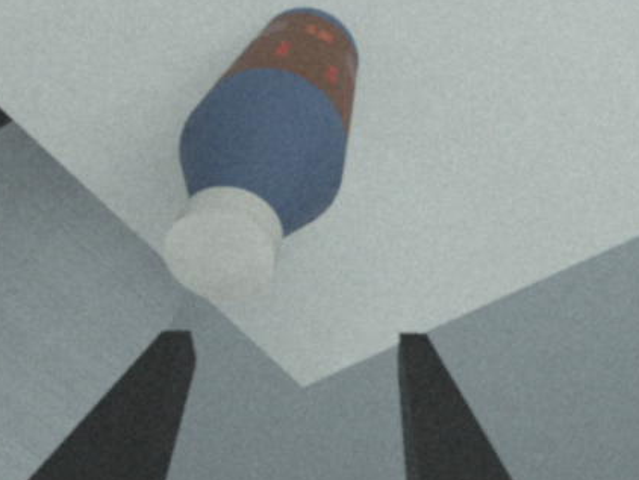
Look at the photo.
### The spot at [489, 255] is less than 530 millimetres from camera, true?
yes

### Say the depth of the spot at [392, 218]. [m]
around 0.342 metres

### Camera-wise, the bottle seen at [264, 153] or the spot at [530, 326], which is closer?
the bottle seen at [264, 153]

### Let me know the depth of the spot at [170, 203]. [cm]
around 35.5 centimetres

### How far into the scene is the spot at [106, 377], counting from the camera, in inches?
around 26.0 inches

